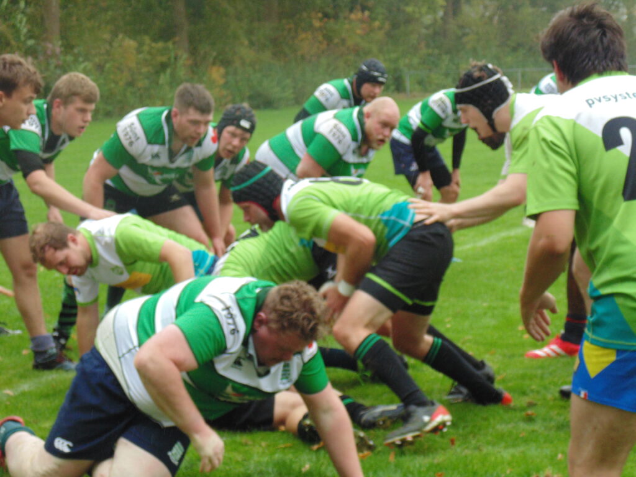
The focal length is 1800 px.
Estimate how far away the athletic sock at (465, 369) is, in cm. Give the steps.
Edge pixels: (429, 347), (501, 403)
Real size ≈ 36.4 cm
Size in the image = √((501 - 429)² + (403 - 347)²) = 91 px
Depth = focal length × real size / size in the image = 1800 × 36.4 / 91 = 720.0 cm
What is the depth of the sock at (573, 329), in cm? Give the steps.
Edge pixels: (582, 316), (574, 344)
Real size ≈ 14.4 cm
Size in the image = √((582 - 574)² + (344 - 316)²) = 29 px
Depth = focal length × real size / size in the image = 1800 × 14.4 / 29 = 893.8 cm
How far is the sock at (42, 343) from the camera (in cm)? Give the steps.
Edge pixels: (30, 344), (55, 344)
Real size ≈ 11.4 cm
Size in the image = 55 - 30 = 25 px
Depth = focal length × real size / size in the image = 1800 × 11.4 / 25 = 820.8 cm
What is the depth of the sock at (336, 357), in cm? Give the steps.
Edge pixels: (321, 356), (357, 361)
Real size ≈ 15.4 cm
Size in the image = √((357 - 321)² + (361 - 356)²) = 36 px
Depth = focal length × real size / size in the image = 1800 × 15.4 / 36 = 770.0 cm
